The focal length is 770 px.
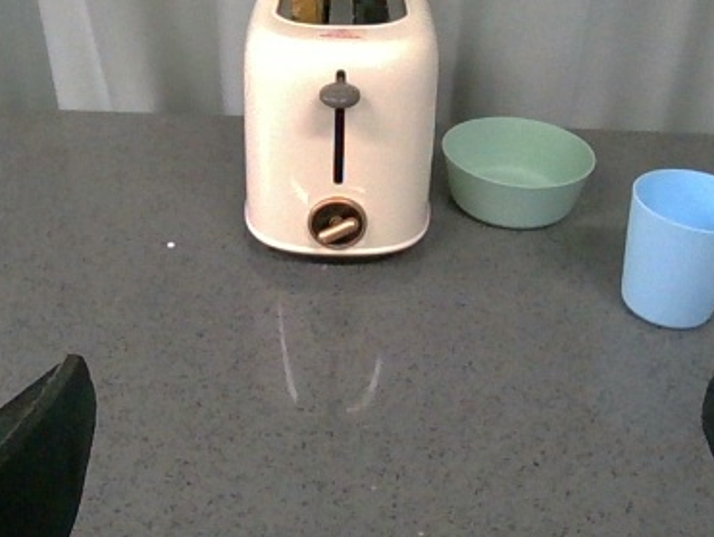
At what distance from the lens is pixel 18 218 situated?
59.3 cm

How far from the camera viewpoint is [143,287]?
1.720ft

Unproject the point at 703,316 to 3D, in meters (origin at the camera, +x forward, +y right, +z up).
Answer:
(0.506, 0.224, -0.031)

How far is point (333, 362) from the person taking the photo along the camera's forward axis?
0.470 m

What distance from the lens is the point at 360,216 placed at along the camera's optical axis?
0.511 metres

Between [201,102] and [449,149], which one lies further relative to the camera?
[201,102]

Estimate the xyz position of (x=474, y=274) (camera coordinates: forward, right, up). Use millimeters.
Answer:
(554, 83, -4)

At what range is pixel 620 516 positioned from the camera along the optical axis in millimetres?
386

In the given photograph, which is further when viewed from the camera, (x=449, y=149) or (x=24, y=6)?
(x=24, y=6)

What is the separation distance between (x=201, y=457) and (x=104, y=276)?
0.605 feet

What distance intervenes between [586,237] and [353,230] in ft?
0.653

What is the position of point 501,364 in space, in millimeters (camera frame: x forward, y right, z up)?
(475, 87, -58)

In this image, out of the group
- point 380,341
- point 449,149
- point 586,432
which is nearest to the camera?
point 586,432

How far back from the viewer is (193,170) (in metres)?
0.670

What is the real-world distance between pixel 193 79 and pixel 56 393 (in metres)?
0.717

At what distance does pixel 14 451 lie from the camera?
7.9cm

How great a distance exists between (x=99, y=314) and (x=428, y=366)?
216 millimetres

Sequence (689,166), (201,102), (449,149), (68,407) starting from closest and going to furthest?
(68,407) < (449,149) < (689,166) < (201,102)

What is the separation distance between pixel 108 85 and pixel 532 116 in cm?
41.4

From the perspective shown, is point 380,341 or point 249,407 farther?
point 380,341

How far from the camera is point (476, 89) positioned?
2.461 feet

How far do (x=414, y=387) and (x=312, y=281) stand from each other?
12.1 centimetres

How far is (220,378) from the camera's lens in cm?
45.4
